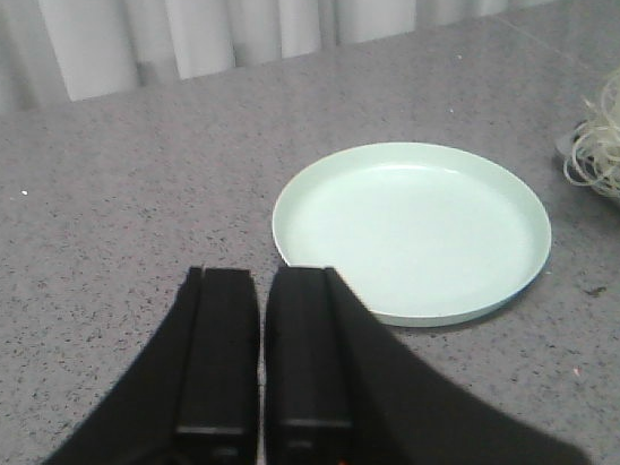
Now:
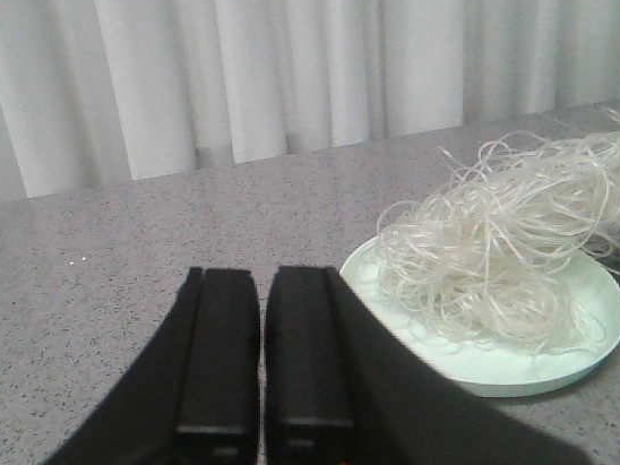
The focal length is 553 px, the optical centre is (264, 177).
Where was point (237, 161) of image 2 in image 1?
[182, 76]
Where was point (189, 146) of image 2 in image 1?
[129, 61]
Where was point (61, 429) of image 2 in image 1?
[14, 377]
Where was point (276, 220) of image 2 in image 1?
[226, 142]
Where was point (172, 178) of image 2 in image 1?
[114, 97]
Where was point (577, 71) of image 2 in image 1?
out of view
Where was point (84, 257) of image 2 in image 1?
[25, 190]
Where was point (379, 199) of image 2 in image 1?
[331, 117]
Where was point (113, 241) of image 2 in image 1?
[55, 171]
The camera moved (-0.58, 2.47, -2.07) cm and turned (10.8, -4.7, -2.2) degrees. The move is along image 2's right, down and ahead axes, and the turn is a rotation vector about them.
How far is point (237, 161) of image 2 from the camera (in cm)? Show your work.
Same point in image 1: (182, 76)
Lens distortion: small
Corrected for the turn = (182, 76) rotated by (-10.8, 4.7, 2.2) degrees = (231, 180)
Shift in y = 180 − 161 = 19 px
Pixels from centre = 180 − 177 = 3 px
Depth = (focal length × move down − pixels from centre × move ahead) / shift = (553 × 2.47 − 3 × (-2.07)) / 19 = (1365.91 − (-6.21)) / 19 = 1372.12 / 19 = 72.2 cm
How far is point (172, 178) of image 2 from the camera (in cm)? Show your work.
Same point in image 1: (114, 97)
Lens distortion: small
Corrected for the turn = (114, 97) rotated by (-10.8, 4.7, 2.2) degrees = (164, 198)
Shift in y = 198 − 178 = 20 px
Pixels from centre = 198 − 177 = 21 px
Depth = (focal length × move down − pixels from centre × move ahead) / shift = (553 × 2.47 − 21 × (-2.07)) / 20 = (1365.91 − (-43.47)) / 20 = 1409.38 / 20 = 70.5 cm
